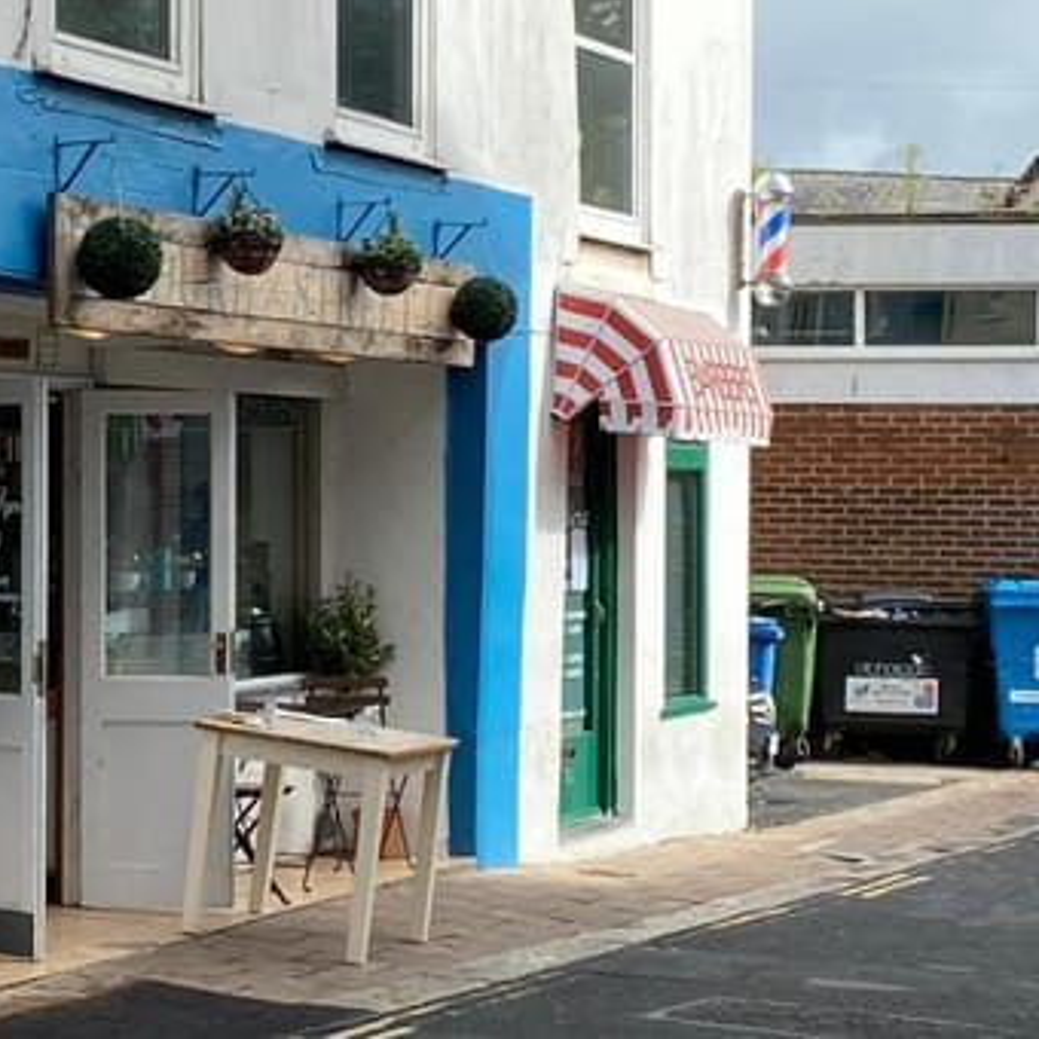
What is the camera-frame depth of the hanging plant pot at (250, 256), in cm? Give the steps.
Edges: (210, 249), (277, 260)
Physical size parallel to the image plane ≈ 27.1 cm
Apparent size = √((277 - 210)² + (260 - 249)²) = 68 px
Focal length ≈ 2780 px
Distance from the camera = focal length × physical size / apparent size = 2780 × 27.1 / 68 = 1107.9 cm
